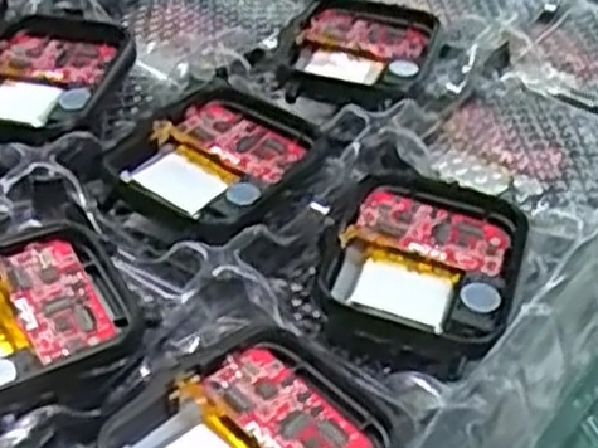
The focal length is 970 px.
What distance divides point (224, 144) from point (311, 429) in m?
0.081

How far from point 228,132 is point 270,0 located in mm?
81

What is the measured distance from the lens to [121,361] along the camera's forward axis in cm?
17.5

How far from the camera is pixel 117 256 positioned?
19.7cm

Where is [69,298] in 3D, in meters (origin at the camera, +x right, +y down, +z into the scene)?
(-0.044, 0.014, 0.182)

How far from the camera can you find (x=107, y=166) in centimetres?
21.3

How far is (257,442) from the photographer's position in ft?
0.526

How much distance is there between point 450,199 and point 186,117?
0.063 meters

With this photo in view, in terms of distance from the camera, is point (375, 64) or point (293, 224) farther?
point (375, 64)

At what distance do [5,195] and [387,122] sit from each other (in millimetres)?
85

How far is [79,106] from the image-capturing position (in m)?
0.223

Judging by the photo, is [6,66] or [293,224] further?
[6,66]

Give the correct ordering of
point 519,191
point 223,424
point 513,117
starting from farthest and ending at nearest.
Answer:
1. point 513,117
2. point 519,191
3. point 223,424

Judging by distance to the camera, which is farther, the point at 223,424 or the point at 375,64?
the point at 375,64

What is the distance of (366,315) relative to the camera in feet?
0.607

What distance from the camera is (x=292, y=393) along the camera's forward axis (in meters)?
0.167

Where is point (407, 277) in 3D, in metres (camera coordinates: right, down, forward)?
(0.021, 0.011, 0.194)

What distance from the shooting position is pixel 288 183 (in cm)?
20.8

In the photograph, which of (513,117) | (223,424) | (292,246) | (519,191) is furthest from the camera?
(513,117)

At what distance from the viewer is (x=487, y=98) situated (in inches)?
9.84

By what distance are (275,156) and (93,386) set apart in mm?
71

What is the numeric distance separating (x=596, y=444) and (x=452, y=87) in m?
0.097

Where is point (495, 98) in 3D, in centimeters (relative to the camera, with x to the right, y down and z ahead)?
(5.0, -3.2, 25.1)
